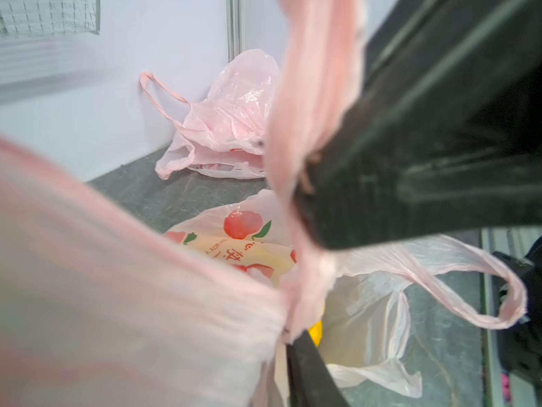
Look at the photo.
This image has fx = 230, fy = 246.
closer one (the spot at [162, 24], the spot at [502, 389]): the spot at [502, 389]
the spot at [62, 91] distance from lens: 0.41 meters
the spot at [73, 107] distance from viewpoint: 0.43 meters
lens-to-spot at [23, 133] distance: 0.39 meters
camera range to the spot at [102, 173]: 0.52 meters
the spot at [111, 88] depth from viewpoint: 0.48 meters
